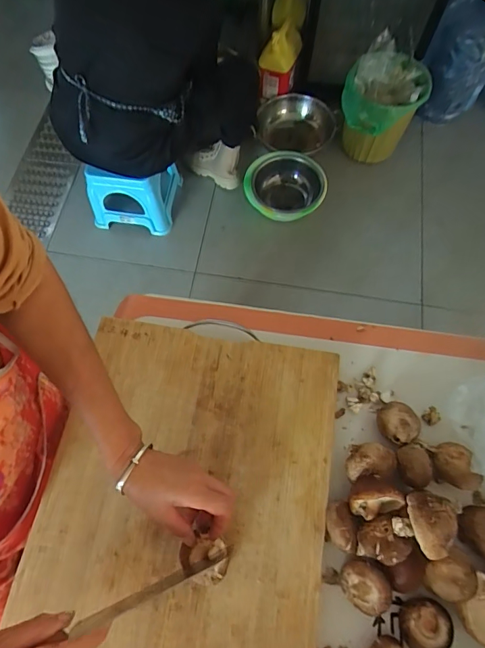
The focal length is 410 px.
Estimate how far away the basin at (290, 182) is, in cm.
150.2
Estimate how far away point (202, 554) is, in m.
0.43
